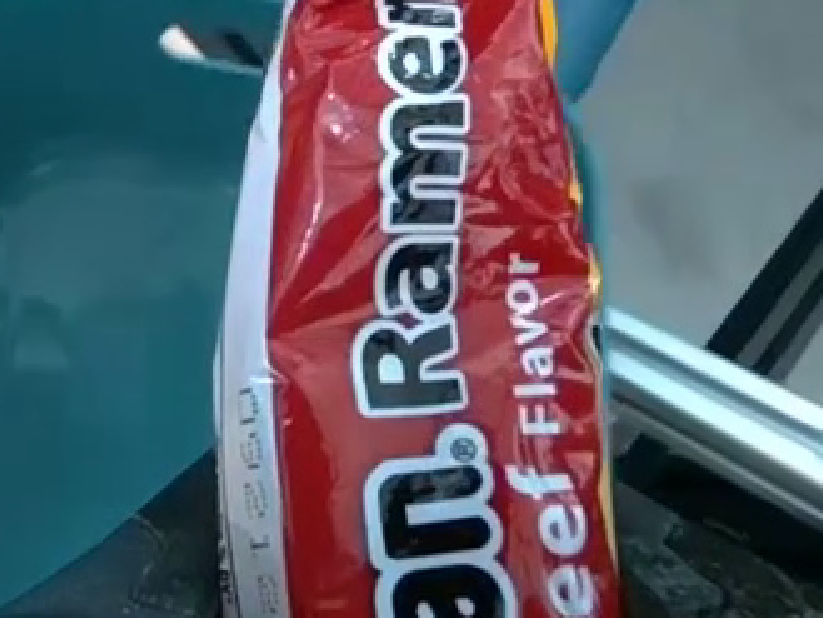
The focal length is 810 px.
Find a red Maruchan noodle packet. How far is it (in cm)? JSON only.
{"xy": [421, 576], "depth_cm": 5.4}
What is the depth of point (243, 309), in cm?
6.2
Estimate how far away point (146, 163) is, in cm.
21.7
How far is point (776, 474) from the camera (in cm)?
18.2
